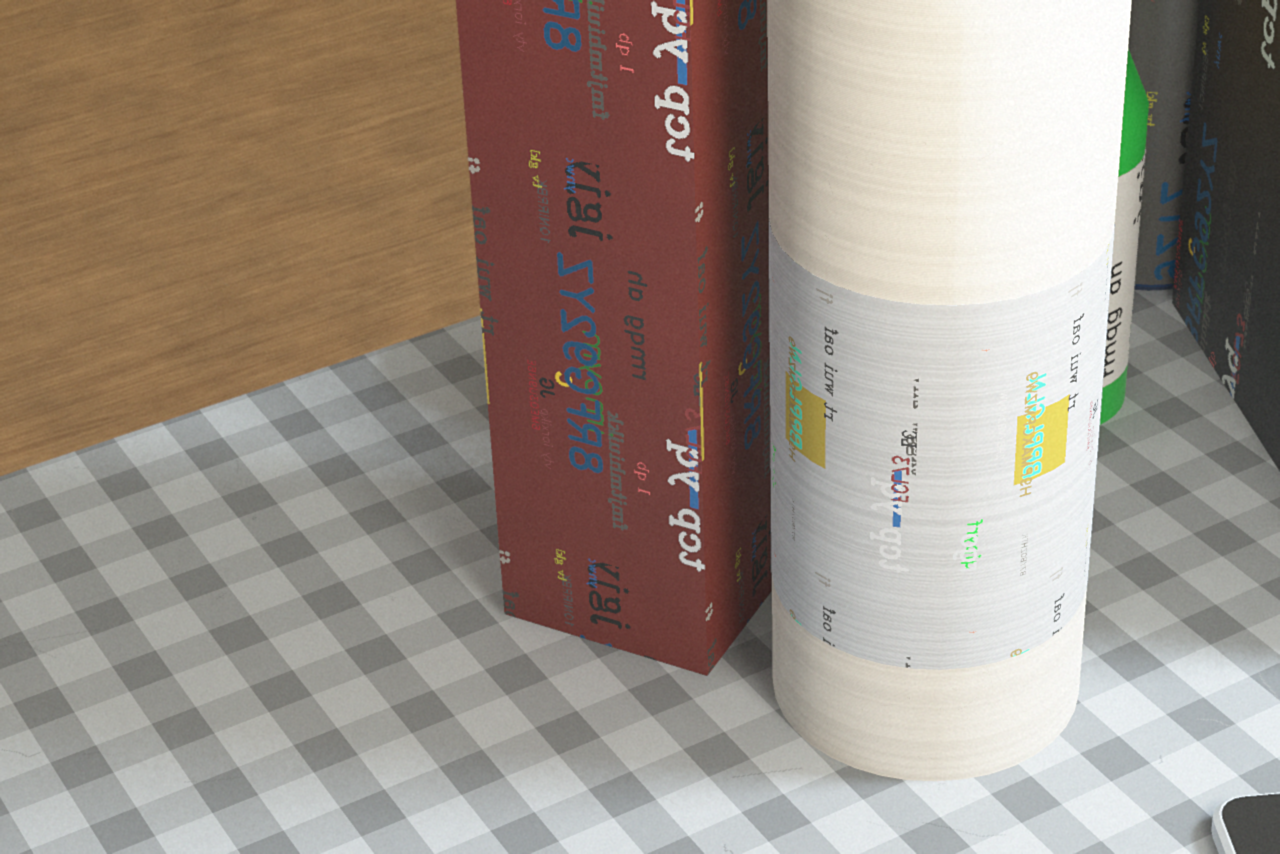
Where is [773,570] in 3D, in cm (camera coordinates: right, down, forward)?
(3.7, 4.0, 75.6)

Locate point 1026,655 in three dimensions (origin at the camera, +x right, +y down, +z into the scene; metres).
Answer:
(0.104, 0.062, 0.731)

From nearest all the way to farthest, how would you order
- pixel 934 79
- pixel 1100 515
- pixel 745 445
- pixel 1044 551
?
pixel 934 79, pixel 1044 551, pixel 745 445, pixel 1100 515

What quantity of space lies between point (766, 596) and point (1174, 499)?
0.138 meters

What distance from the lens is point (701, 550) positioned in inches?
29.97

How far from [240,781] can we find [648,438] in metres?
0.149

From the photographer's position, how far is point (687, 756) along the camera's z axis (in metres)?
0.760

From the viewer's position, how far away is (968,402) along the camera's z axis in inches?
26.62

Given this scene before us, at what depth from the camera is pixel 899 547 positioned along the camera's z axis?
2.310 ft

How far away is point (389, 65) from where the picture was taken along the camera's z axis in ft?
8.401

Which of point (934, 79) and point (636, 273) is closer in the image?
point (934, 79)

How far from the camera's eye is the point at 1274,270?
2.764ft

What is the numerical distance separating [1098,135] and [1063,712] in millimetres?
185

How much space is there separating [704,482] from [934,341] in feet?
0.346

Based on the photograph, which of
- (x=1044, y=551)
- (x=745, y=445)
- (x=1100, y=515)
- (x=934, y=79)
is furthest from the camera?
(x=1100, y=515)

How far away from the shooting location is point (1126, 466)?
86.7cm

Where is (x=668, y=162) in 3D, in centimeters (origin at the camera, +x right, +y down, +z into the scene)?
(0.7, -6.8, 69.4)

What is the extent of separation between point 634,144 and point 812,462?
9.5 centimetres

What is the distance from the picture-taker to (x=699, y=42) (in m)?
0.676

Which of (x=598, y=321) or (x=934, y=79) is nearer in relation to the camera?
(x=934, y=79)

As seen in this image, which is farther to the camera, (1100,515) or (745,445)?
(1100,515)

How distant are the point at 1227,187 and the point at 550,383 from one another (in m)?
0.254

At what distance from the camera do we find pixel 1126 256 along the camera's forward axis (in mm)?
855
